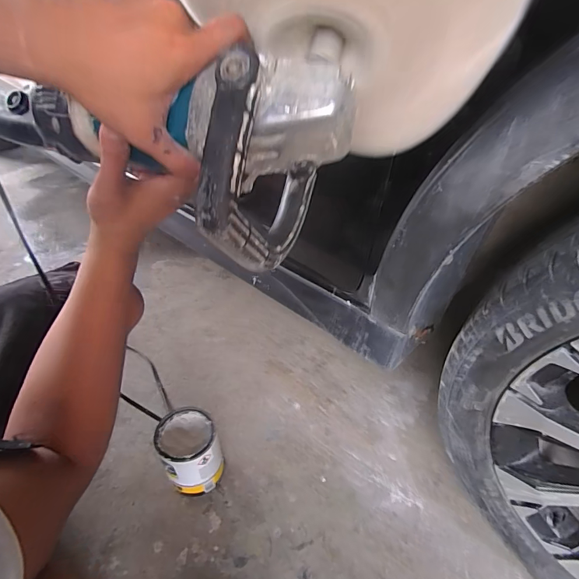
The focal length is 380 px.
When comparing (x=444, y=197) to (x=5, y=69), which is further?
(x=444, y=197)

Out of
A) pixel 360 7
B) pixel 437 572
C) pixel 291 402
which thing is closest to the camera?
pixel 360 7

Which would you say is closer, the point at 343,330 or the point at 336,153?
the point at 336,153

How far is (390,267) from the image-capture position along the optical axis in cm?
46.9

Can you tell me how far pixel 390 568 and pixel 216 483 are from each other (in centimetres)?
31.0

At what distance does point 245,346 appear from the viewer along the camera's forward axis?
0.90 m

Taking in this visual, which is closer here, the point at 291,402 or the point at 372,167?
the point at 372,167

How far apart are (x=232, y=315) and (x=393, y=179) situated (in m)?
0.56

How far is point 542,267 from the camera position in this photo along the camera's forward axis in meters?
0.38

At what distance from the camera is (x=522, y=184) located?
0.32 m

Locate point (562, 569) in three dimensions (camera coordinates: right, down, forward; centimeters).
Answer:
(36.7, 37.7, 48.8)

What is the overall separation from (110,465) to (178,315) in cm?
41.1

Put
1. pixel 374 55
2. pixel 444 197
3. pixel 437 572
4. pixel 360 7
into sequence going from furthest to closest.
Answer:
pixel 437 572, pixel 444 197, pixel 374 55, pixel 360 7

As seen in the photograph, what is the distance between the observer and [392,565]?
0.54 metres

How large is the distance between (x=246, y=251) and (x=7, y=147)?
213.0 centimetres

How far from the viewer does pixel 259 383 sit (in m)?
0.82

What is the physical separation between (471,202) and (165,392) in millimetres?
688

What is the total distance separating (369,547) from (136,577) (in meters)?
0.36

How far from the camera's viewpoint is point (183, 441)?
628 millimetres

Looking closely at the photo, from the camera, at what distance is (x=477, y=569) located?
54.7 cm

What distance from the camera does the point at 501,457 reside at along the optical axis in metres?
0.50

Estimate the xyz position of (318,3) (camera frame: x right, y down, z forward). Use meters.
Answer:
(0.018, -0.184, 0.273)

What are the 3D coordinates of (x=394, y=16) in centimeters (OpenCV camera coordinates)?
(6.8, -17.6, 27.3)
